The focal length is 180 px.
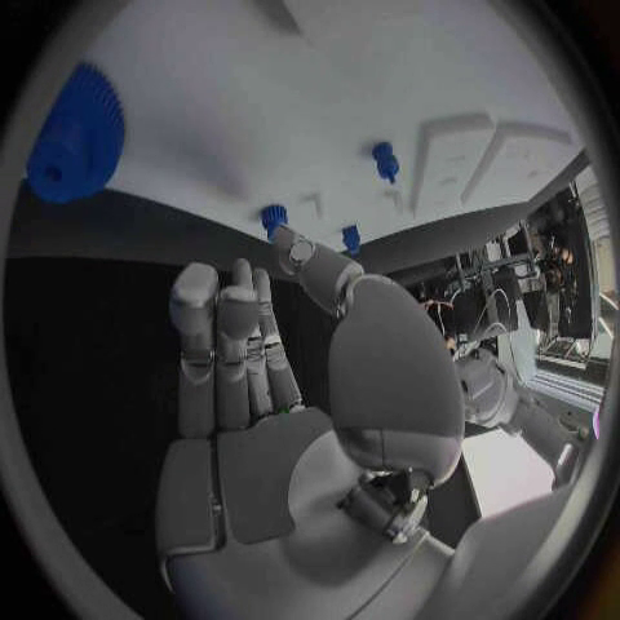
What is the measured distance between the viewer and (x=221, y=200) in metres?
0.11

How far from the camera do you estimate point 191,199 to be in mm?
97

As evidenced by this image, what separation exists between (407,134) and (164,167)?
14.3 cm

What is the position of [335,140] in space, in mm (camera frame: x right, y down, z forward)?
(17, -78, 81)

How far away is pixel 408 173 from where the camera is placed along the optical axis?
110mm

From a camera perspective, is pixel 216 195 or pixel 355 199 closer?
pixel 216 195

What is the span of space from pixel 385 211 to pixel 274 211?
120 millimetres

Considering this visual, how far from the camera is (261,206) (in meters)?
0.13

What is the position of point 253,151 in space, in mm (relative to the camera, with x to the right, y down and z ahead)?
(-28, -70, 80)

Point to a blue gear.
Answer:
[75, 136]

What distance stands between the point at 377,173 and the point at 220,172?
111 mm

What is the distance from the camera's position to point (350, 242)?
189 millimetres

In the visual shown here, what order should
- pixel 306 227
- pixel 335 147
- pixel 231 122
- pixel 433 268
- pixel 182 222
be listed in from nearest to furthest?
pixel 231 122 → pixel 335 147 → pixel 182 222 → pixel 306 227 → pixel 433 268

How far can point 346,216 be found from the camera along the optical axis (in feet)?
0.56

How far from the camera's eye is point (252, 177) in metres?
0.10

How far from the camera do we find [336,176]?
11.1 cm

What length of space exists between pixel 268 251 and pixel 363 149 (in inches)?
6.63

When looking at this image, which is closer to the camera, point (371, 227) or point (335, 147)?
point (335, 147)
